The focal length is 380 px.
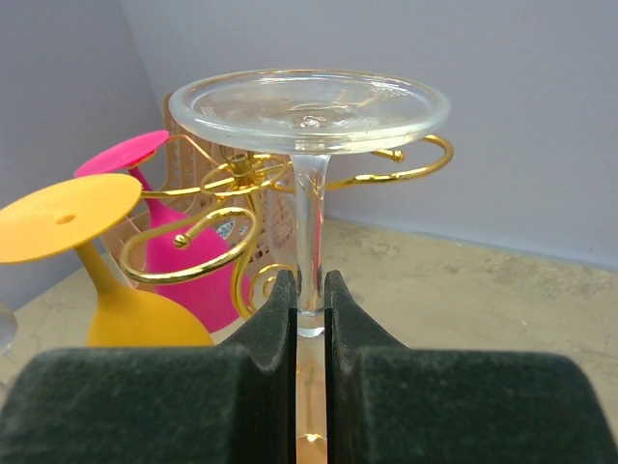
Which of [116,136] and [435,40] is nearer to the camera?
[435,40]

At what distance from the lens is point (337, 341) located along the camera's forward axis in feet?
0.261

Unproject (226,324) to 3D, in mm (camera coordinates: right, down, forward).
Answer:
(-81, 79, 344)

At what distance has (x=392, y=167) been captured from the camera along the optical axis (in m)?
0.679

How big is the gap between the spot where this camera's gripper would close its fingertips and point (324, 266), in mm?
514

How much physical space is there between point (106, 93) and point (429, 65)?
68.6 cm

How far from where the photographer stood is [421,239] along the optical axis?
0.678 meters

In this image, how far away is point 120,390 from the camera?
32 millimetres

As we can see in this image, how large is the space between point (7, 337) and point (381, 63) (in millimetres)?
656

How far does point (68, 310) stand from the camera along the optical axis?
686 millimetres

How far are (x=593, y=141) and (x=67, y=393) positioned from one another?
0.618 m

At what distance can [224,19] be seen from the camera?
0.693 meters

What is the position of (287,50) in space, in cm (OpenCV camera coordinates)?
(-4.9, -32.6, 66.0)

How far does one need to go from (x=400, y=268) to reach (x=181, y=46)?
2.089 ft

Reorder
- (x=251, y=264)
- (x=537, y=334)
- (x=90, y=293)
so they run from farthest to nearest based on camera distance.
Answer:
(x=90, y=293) → (x=251, y=264) → (x=537, y=334)

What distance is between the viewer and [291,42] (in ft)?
2.127

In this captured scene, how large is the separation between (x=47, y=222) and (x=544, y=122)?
1.874ft

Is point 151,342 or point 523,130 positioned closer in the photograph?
point 151,342

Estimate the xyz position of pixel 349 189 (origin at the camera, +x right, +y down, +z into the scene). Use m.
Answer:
(0.067, -0.094, 0.760)

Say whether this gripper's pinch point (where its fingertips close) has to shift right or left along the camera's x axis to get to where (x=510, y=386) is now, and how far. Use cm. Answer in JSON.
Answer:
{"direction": "right", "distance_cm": 1.8}

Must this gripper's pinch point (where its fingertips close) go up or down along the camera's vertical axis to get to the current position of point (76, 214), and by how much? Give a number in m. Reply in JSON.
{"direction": "up", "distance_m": 0.027}

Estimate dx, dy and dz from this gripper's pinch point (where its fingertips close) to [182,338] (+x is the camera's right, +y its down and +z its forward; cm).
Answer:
(-7.8, 4.5, 7.6)

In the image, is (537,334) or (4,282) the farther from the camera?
(4,282)

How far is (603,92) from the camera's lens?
1.509 ft

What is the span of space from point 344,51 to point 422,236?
33.9 cm

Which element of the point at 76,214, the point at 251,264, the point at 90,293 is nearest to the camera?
the point at 76,214

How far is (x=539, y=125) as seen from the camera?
51.6cm
